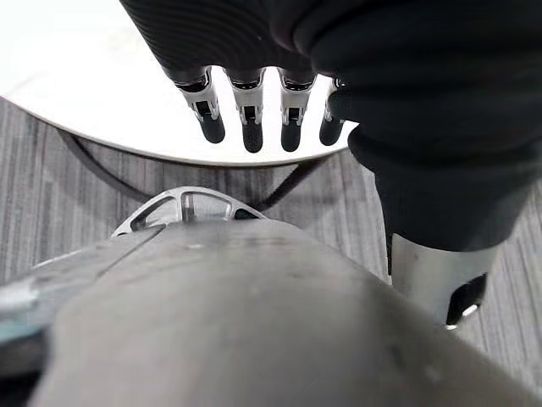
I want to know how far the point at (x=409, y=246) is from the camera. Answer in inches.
I'd estimate 3.3 inches.
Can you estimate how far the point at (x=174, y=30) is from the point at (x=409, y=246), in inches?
About 3.8 inches.
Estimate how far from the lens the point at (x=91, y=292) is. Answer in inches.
Its depth is about 5.6 inches.
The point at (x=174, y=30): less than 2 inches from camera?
Nope
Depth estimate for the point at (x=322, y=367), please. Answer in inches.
The point at (x=322, y=367) sits about 3.2 inches away.
